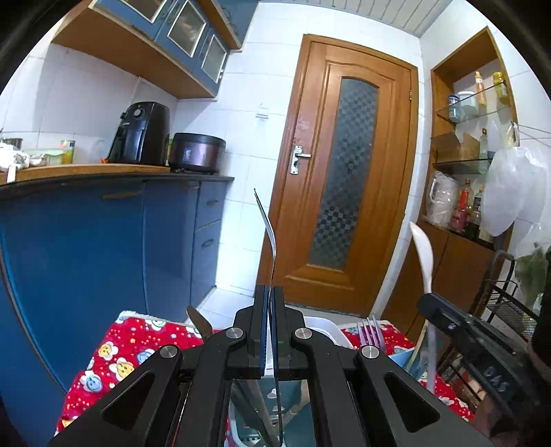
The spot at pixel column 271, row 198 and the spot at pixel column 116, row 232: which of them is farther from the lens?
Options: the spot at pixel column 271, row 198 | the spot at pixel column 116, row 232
the spot at pixel column 271, row 198

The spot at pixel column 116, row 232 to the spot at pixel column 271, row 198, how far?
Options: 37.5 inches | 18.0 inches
37.5 inches

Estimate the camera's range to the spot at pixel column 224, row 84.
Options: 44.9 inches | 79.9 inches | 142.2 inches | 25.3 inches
44.9 inches

